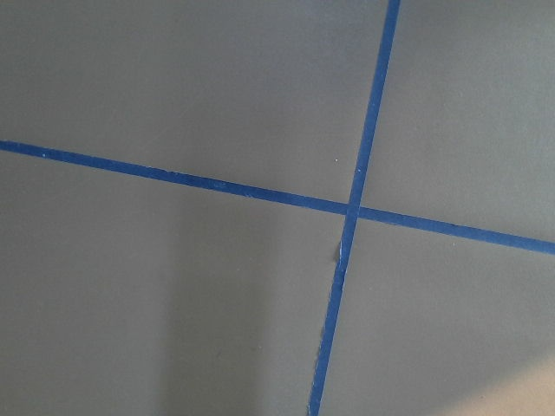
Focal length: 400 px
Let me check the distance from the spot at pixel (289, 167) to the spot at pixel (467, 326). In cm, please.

20.9 cm

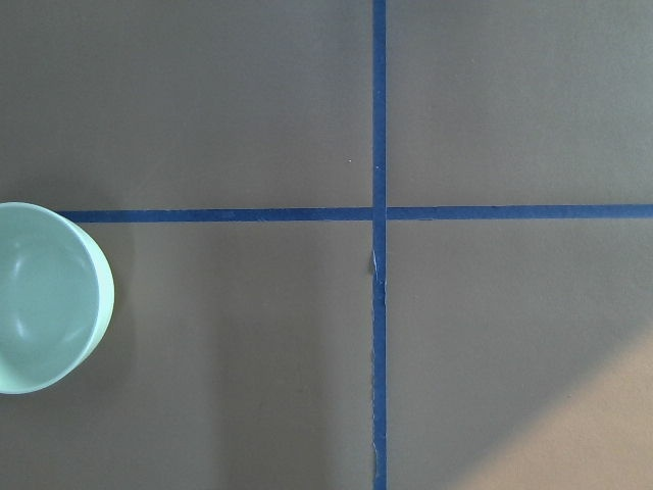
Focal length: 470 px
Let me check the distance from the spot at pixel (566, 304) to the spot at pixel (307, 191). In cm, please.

21.5 cm

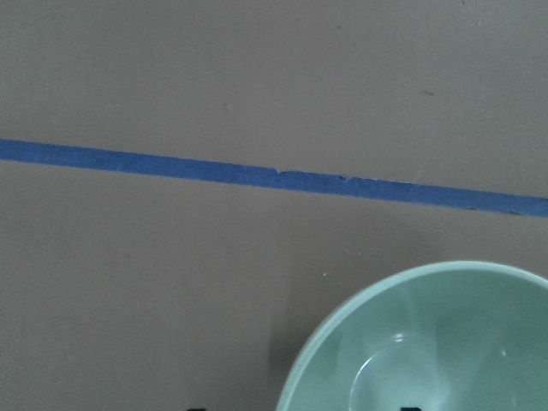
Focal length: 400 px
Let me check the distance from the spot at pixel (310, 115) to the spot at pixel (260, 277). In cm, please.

8.3 cm

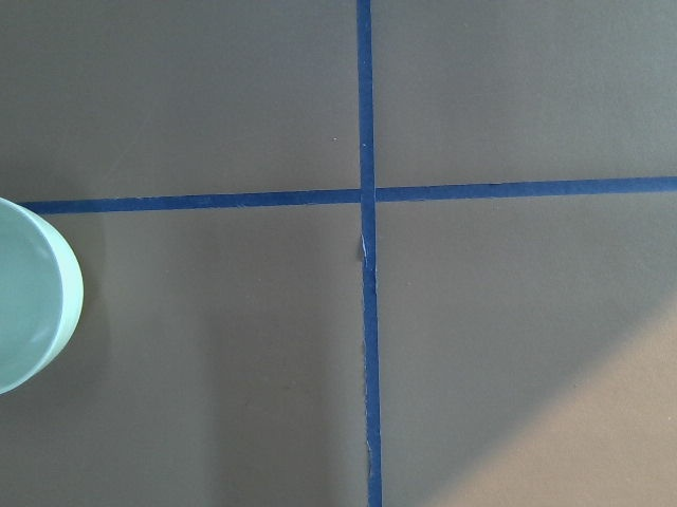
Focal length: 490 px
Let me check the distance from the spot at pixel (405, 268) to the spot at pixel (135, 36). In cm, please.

26.4 cm

